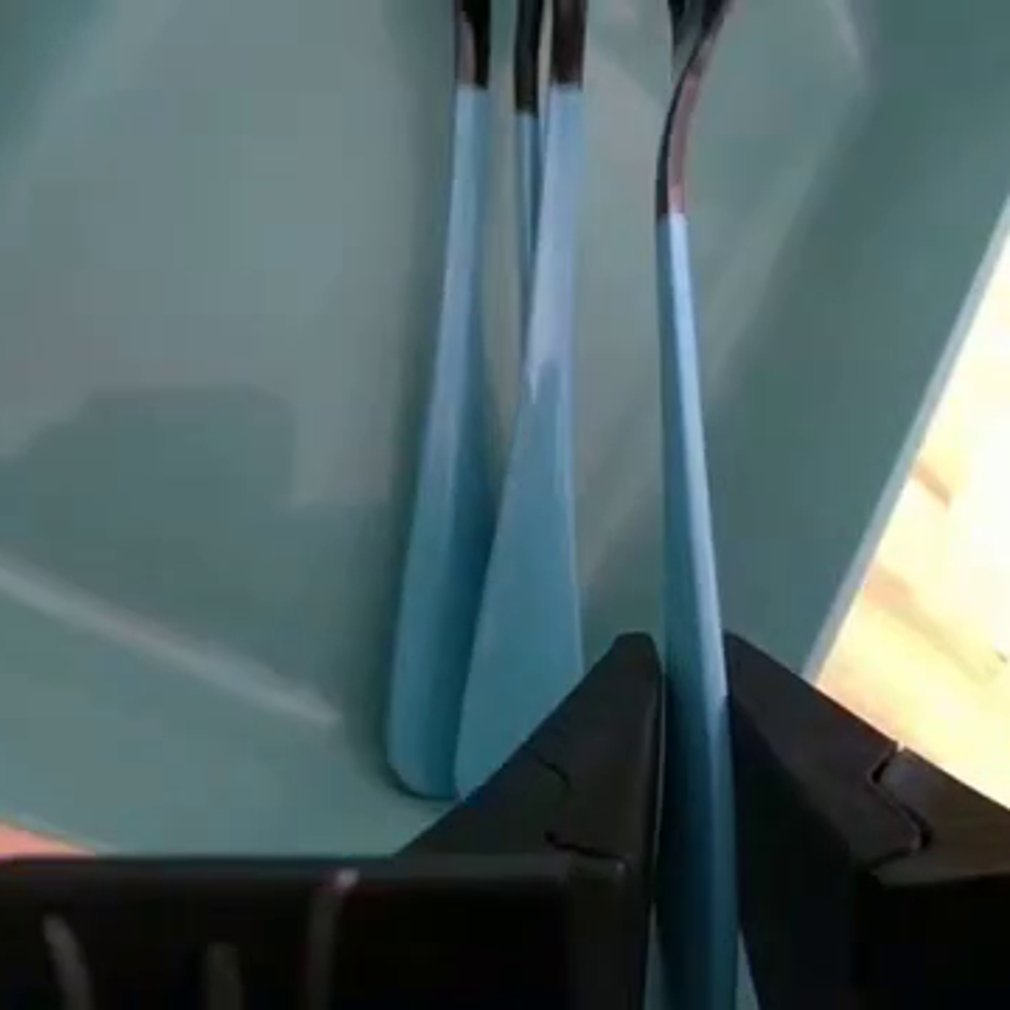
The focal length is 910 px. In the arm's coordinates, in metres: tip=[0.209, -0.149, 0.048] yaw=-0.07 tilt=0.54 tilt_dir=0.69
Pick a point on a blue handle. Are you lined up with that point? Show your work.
Blue handle: at (688, 660)
Where the gripper would land: (558, 619)
Offset right in the picture ≈ -0.009 m, ignoring height (the point only appears right of the landing spot because of the viewpoint)
Offset up in the picture ≈ 0.003 m
Picture right, in the arm's axes = (cos(yaw), sin(yaw)) = (cos(-0.07), sin(-0.07)) = (0.998, -0.070)
Picture up, in the arm's axes = (-sin(yaw), cos(yaw)) = (0.070, 0.998)
Move = offset right · picture right + offset up · picture up = -0.009 · (0.998, -0.070) + 0.003 · (0.070, 0.998) = (-0.009, 0.004) m
Goal = tip + move = (0.209, -0.149) + (-0.009, 0.004) = (0.200, -0.145) m
Distance to move = √((-0.009)² + 0.004²) = 0.010 m
Lined up (within 0.02 m)? 0.010 < 0.02, so yes
